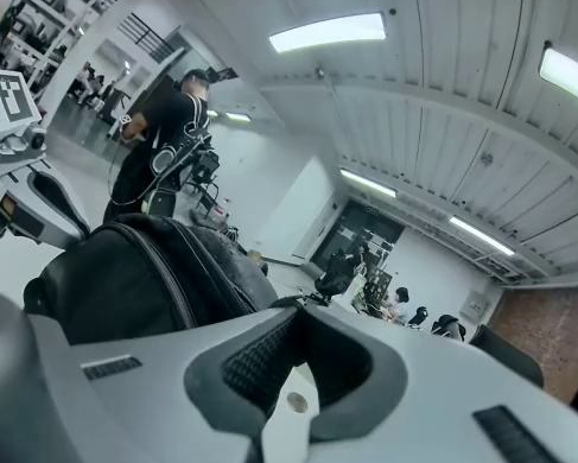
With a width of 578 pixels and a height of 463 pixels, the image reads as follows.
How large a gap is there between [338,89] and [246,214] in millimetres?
2660

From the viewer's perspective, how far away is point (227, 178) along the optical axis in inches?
160.74

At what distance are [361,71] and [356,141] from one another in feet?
4.712

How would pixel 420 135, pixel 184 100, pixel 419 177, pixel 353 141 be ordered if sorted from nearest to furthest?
pixel 184 100 < pixel 420 135 < pixel 419 177 < pixel 353 141

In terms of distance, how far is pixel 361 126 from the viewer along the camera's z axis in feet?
7.709

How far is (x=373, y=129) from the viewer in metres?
2.246

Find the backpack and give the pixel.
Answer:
(125, 274)

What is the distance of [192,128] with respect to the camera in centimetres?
92.0

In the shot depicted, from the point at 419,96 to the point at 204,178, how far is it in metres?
4.147

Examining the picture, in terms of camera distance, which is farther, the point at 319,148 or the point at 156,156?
the point at 319,148

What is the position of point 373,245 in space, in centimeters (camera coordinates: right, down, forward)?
(197.9, 34.2, 396.4)

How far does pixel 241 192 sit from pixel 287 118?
1.898 metres

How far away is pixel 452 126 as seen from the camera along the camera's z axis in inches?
50.23

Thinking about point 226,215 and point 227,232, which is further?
point 226,215

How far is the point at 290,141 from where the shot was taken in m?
3.537

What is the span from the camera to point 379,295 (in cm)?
131.3

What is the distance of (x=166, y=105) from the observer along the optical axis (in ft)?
2.517

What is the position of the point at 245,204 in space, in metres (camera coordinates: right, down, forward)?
(-0.900, -0.537, 3.596)
